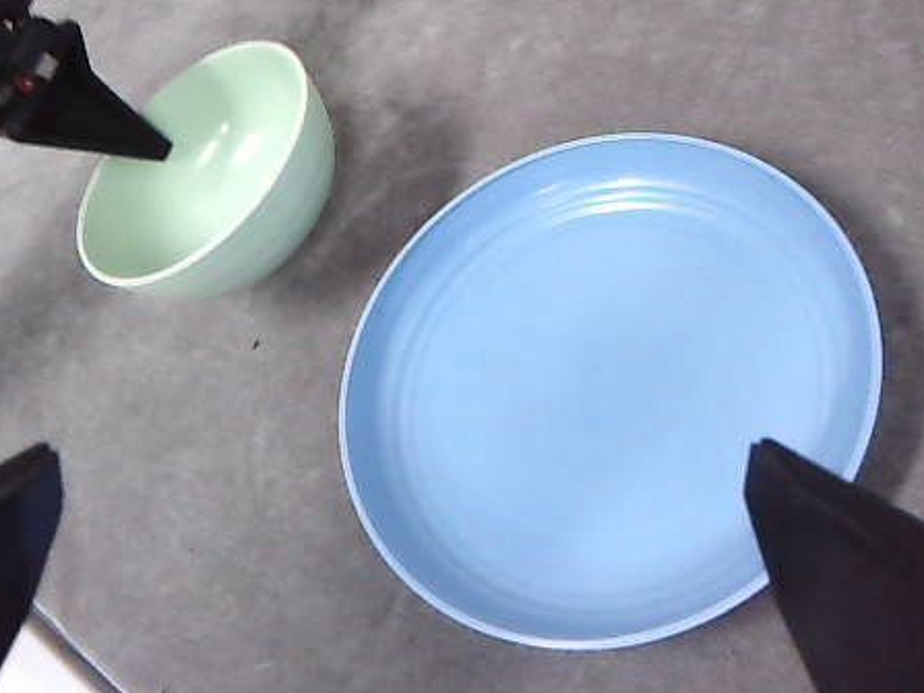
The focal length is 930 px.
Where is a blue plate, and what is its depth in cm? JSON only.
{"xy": [631, 307], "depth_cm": 35.9}
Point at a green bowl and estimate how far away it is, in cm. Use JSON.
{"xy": [195, 224], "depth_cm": 50.0}
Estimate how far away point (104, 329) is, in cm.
51.3
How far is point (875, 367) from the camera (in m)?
0.289
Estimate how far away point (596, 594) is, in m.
0.307
